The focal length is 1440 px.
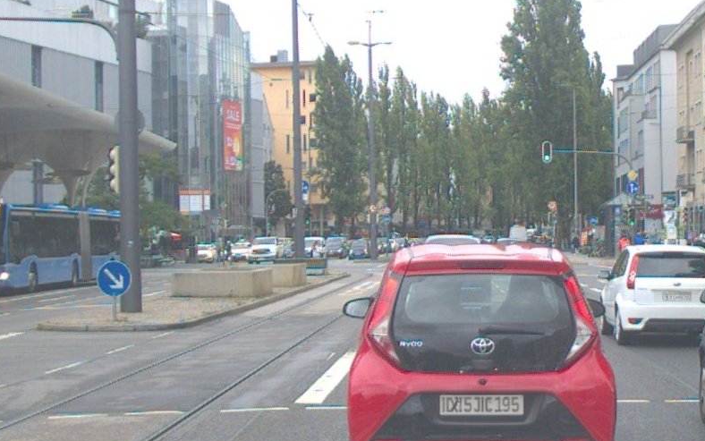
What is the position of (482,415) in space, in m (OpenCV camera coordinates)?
(0.73, 1.04, 8.05)

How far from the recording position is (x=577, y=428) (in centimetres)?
809

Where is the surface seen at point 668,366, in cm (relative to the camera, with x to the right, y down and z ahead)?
(389, 172, 1753)

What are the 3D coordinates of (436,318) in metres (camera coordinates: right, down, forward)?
(0.49, 0.55, 8.45)

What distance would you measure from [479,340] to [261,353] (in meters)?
11.9

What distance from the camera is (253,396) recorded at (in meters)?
14.1

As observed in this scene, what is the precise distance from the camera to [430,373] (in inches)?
316

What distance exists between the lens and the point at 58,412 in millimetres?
13230

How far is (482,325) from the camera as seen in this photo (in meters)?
8.10

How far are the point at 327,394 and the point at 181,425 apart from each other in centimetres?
269

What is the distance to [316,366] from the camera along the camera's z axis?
17572 millimetres

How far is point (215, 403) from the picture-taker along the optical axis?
1374 centimetres

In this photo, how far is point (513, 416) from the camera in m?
8.05

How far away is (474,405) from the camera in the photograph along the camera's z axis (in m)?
8.10

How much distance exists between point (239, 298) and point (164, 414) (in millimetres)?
23312
